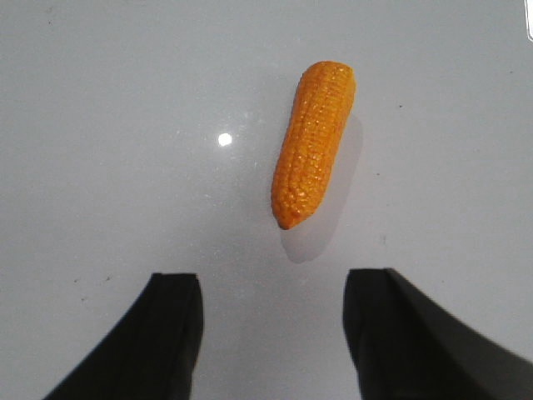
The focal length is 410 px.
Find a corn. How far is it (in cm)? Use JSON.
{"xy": [326, 87], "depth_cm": 30.0}
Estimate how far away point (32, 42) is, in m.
0.403
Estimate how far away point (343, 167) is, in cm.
32.2
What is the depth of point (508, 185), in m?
0.306
